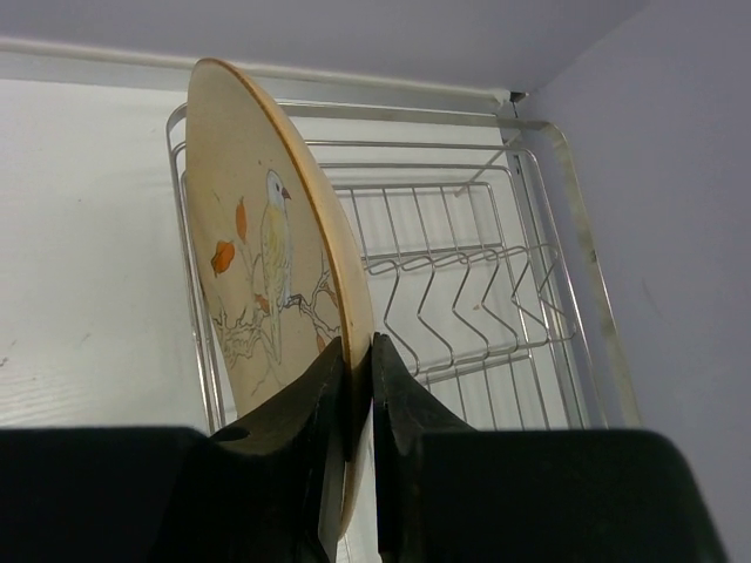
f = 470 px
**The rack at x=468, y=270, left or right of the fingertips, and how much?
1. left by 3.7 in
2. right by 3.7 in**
2.

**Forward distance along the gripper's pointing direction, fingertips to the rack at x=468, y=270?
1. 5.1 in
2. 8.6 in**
2.

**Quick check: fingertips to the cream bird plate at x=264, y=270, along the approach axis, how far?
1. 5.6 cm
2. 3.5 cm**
1.

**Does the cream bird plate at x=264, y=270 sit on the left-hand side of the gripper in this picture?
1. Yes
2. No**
1.

